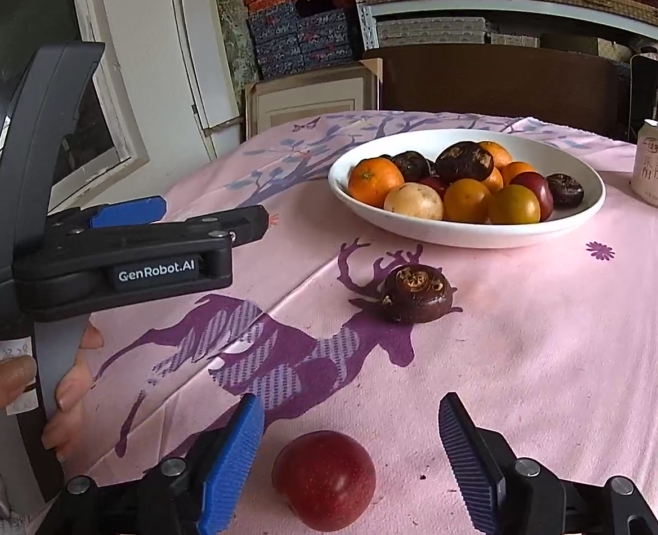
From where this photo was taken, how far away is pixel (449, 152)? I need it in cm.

25.3 centimeters

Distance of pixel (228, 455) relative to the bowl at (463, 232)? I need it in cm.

17.7 centimeters

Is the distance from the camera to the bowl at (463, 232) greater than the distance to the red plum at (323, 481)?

yes

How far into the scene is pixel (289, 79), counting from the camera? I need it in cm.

130.1 centimeters

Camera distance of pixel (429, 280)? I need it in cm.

18.8 centimeters

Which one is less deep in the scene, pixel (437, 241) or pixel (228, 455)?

pixel (228, 455)

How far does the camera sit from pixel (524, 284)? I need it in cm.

19.9 centimeters

